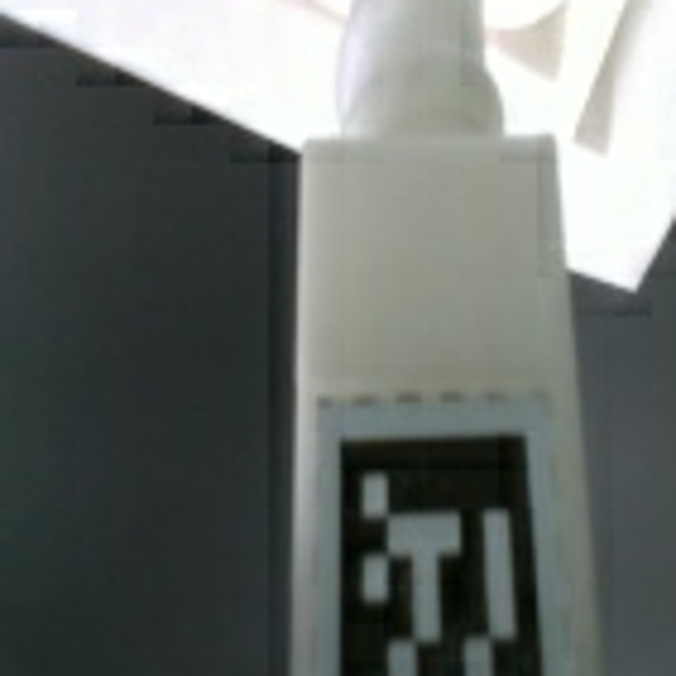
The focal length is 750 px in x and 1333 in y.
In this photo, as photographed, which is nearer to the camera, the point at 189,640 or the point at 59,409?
the point at 59,409

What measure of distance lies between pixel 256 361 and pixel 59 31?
0.312 feet

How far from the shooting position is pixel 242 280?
8.74 inches

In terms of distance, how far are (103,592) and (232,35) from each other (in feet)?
0.603

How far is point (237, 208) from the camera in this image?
0.210 m

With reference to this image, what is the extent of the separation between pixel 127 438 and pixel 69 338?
2.9cm

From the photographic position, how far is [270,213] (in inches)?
8.29

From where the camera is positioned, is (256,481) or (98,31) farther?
(256,481)

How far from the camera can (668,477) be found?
25.0 cm

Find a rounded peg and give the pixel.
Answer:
(414, 26)

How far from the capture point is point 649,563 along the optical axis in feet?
0.890

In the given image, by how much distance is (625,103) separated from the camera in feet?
0.502

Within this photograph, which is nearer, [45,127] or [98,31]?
[98,31]

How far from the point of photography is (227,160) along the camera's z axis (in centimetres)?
20.3

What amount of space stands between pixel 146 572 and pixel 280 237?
0.378 ft

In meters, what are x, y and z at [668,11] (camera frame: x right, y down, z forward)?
(0.063, -0.035, 0.143)

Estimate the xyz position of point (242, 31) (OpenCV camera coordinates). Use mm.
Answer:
(-19, -34, 152)

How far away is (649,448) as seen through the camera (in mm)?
244
